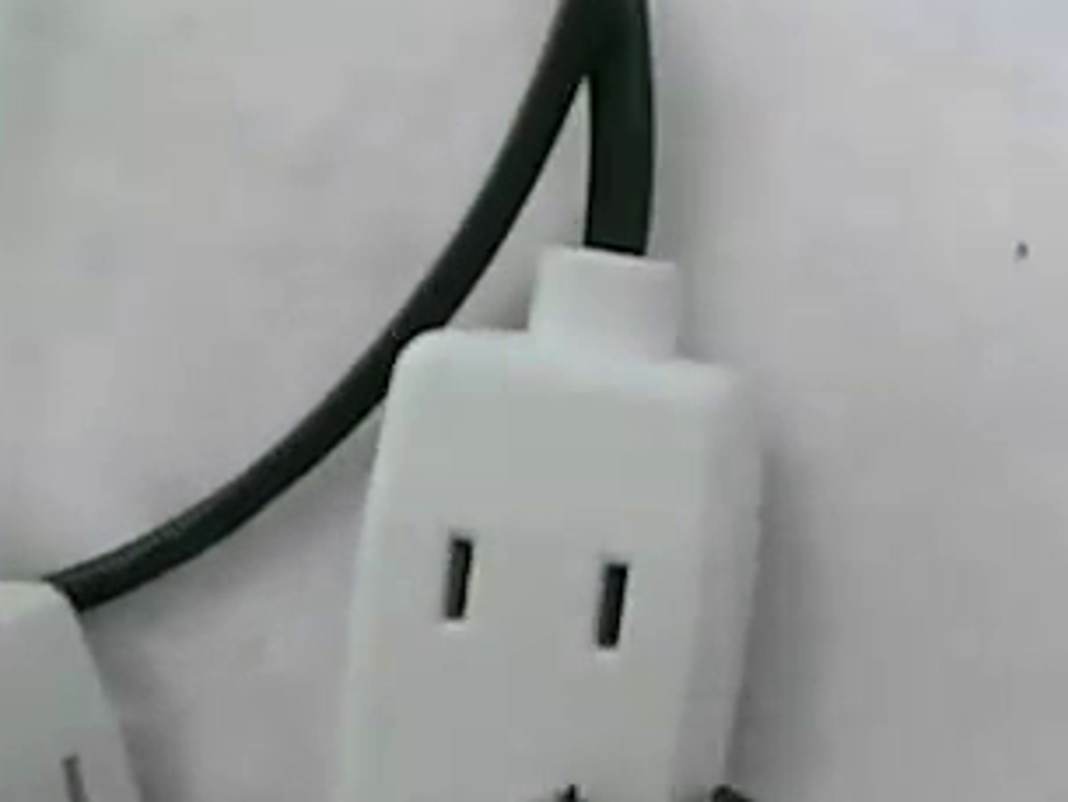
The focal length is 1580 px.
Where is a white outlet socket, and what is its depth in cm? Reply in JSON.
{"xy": [544, 544], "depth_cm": 11.9}
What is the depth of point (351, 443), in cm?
14.1
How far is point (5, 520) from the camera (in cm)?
14.7
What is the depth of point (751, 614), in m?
0.137
